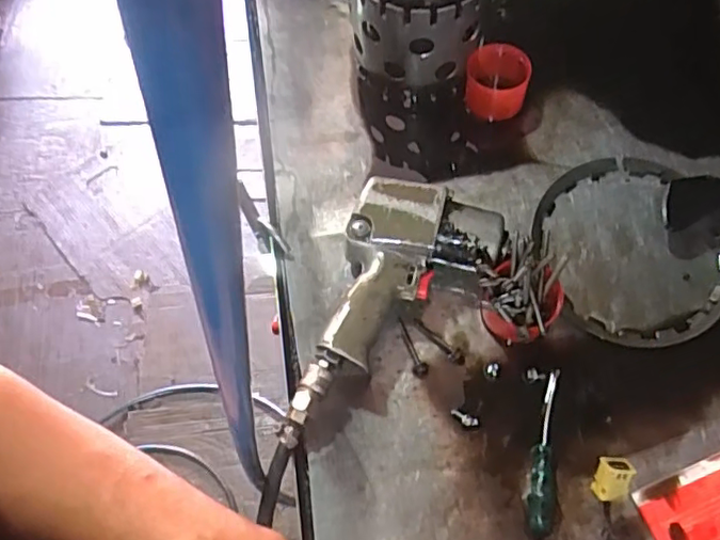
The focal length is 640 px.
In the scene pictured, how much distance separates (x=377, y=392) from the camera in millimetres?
561

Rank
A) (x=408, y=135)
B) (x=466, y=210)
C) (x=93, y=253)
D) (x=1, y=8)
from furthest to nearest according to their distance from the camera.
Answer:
(x=1, y=8), (x=93, y=253), (x=408, y=135), (x=466, y=210)

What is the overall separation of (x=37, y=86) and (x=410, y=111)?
164.7cm

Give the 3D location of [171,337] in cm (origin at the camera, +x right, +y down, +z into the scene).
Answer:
(-43.2, 15.5, 148.5)

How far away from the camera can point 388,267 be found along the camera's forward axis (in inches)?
21.73

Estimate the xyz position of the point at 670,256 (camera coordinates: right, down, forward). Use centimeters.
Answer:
(30.8, -1.3, 61.7)

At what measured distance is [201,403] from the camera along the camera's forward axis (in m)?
1.393

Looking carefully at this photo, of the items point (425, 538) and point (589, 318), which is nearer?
point (425, 538)

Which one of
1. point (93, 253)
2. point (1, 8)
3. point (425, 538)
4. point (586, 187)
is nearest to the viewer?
point (425, 538)

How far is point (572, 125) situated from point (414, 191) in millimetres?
239

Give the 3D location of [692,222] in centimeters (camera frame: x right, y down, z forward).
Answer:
(32.7, -4.7, 61.1)

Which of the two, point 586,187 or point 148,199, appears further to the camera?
point 148,199

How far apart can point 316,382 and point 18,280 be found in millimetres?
1350

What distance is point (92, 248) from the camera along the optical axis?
5.484ft

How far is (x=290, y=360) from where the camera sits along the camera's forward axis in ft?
1.835

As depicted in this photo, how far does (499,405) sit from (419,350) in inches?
3.37

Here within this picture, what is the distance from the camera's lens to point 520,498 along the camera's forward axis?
1.693 ft

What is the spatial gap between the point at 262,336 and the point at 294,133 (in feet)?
2.758

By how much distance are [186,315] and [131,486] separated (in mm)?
1180

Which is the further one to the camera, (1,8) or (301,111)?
(1,8)

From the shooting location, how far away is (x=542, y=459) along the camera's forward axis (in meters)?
0.514

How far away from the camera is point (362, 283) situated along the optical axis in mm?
549

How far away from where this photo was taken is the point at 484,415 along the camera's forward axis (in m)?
0.549
